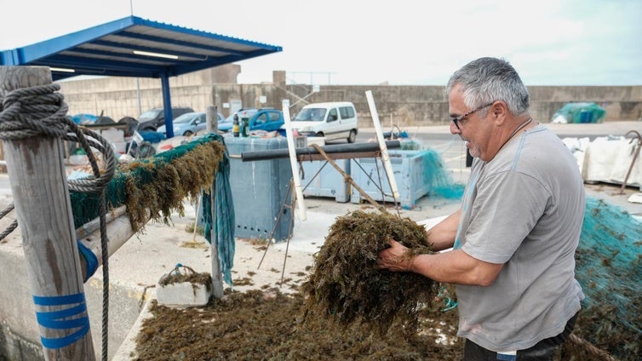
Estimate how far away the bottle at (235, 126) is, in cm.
666.4
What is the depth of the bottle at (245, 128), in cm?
671.9
